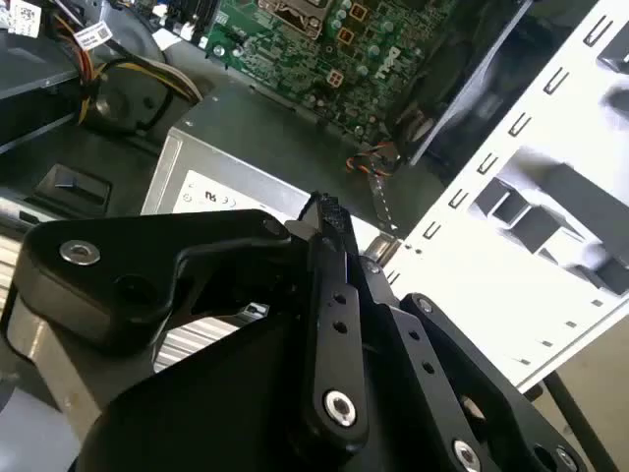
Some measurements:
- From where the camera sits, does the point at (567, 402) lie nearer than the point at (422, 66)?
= No.
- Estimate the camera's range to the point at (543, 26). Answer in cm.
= 17.6
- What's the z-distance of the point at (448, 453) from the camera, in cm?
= 6.2
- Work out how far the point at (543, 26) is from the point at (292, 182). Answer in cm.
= 14.1
